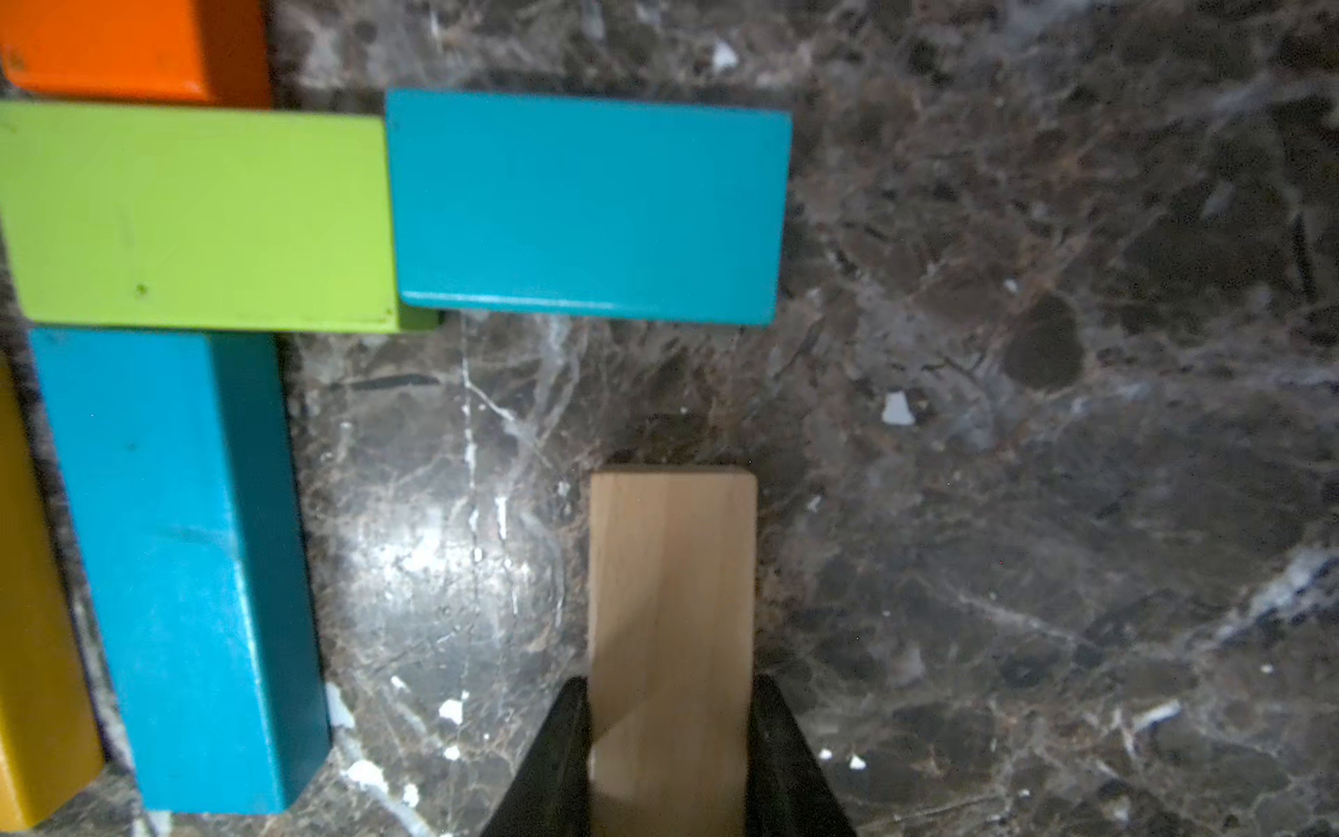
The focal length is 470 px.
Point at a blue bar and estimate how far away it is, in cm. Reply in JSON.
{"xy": [597, 207], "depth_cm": 7.3}
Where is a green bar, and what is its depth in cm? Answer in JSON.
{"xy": [178, 216], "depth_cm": 7.2}
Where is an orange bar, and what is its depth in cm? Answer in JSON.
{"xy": [150, 50], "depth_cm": 6.8}
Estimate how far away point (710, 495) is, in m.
0.083
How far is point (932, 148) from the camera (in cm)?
8.5
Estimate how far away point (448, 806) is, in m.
0.113
